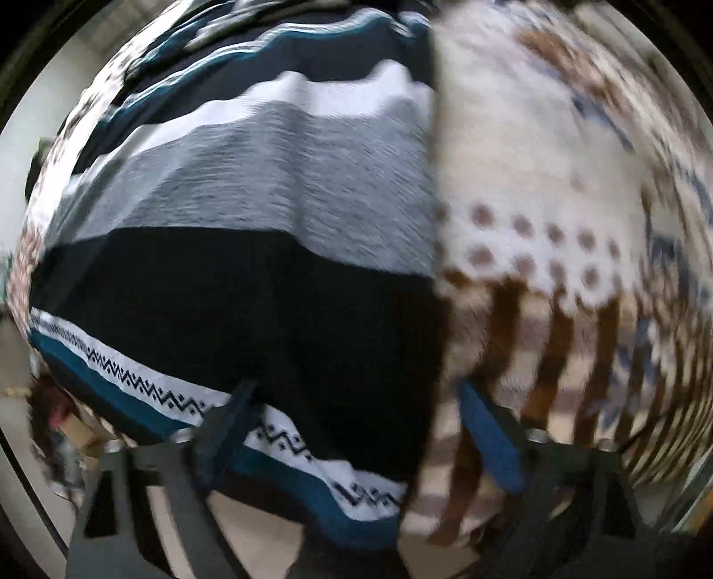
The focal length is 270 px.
- What depth does the camera see the fleecy plush blanket located at [556, 187] at? I need it in cm. Tell me briefly.
- About 11.2cm.
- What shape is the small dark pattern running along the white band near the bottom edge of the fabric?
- Zigzag
- Does the surface at [324, 192] fall at a range of less than 20cm from the camera? True or false?
- true
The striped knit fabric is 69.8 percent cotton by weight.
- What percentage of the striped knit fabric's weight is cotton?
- Cotton makes up 69.8 percent of the striped knit fabric's weight.
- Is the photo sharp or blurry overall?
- Blurry
- camera to the surface at [305, 289] distance pls
I need it in cm. Tell me briefly.
- Close to 11.2cm.
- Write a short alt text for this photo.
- A gripper reaches toward a striped knit fabric lying on a patterned plush blanket.
